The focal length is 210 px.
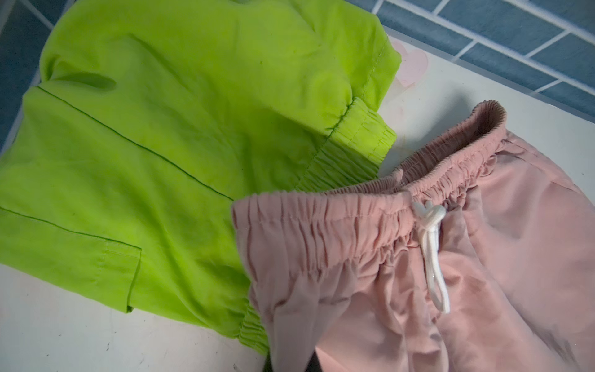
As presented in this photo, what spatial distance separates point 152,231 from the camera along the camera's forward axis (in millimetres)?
143

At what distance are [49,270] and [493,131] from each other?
36.8cm

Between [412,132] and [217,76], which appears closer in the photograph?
[217,76]

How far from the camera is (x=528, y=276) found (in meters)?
0.194

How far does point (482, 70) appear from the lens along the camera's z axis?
0.269 m

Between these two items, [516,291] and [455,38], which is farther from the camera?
[455,38]

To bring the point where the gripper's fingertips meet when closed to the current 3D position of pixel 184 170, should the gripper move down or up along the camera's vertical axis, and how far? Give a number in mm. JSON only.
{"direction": "up", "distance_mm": 71}

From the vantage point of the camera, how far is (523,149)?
0.215 m

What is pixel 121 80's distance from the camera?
0.453 ft

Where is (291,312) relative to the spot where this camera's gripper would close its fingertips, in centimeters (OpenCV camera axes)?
(0.2, -0.4, 0.2)

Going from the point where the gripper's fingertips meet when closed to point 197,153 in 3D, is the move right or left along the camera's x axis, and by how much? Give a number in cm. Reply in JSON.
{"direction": "left", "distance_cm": 6.1}

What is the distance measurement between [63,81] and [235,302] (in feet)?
0.586

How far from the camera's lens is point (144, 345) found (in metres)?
0.182

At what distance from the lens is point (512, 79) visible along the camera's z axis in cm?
27.4

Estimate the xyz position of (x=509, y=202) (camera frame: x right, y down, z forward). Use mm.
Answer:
(216, -1, 205)

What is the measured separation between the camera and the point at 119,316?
0.181m

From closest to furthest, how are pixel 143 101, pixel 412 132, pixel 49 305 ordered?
pixel 143 101
pixel 49 305
pixel 412 132

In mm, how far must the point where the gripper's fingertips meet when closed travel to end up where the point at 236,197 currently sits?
83

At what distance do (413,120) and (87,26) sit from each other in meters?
0.291

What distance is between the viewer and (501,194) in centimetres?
20.5

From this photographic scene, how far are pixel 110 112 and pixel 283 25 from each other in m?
0.125

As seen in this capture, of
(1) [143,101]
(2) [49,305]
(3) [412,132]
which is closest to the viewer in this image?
(1) [143,101]

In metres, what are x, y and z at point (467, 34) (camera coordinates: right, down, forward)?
(0.204, -0.181, 0.241)

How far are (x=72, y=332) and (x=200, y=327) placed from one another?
4.13 inches

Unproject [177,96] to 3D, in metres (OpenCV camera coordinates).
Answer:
(-0.078, -0.069, 0.145)

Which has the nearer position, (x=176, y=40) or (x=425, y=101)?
(x=176, y=40)
